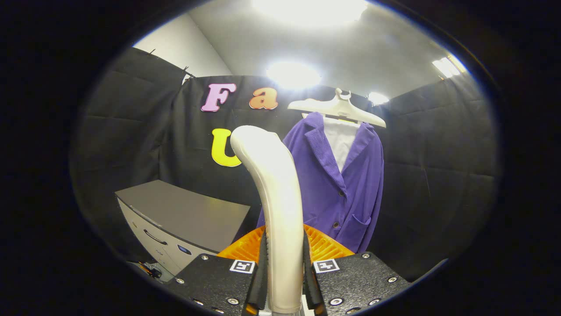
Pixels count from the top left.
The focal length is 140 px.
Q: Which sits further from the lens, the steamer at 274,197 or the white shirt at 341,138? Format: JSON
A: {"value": "white shirt"}
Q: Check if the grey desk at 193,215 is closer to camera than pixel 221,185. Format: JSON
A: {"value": true}
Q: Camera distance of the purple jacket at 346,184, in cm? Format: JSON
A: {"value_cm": 41.9}
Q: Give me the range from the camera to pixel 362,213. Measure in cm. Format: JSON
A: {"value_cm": 41.0}
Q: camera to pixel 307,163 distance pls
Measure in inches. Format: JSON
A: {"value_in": 17.0}
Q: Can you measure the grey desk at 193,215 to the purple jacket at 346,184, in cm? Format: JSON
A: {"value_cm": 51.3}
